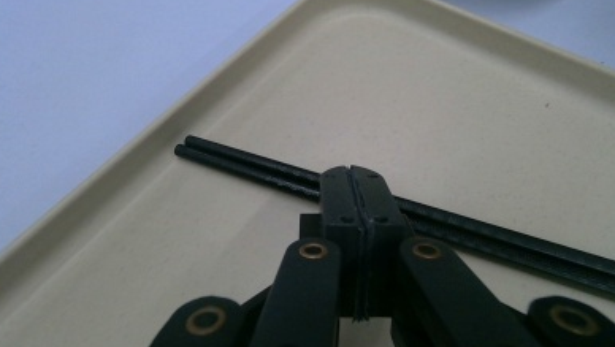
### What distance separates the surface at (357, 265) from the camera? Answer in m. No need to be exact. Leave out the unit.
0.07

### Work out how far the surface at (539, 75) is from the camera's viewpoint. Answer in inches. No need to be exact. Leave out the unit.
5

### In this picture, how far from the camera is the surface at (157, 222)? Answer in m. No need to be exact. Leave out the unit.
0.11

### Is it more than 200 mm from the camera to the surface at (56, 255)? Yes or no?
No.

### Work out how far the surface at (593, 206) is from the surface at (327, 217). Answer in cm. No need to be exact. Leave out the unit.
10

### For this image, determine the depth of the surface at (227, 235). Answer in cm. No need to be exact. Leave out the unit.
11

